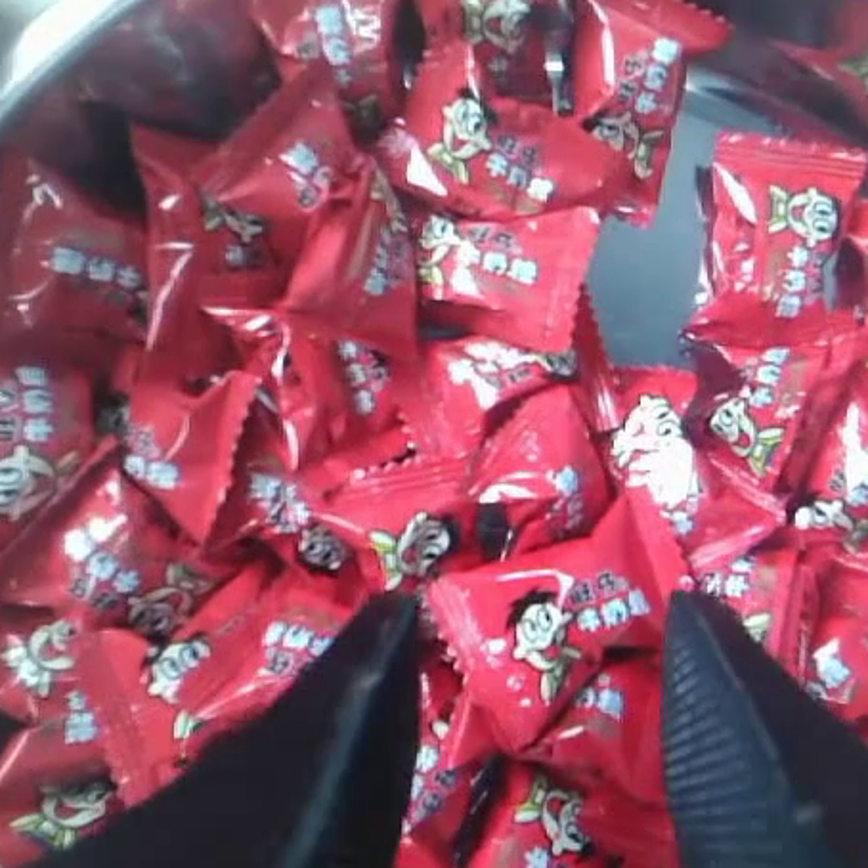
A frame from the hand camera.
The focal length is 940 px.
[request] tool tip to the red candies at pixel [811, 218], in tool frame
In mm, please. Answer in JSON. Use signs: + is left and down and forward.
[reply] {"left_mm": -50, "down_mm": -43, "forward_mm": 73}
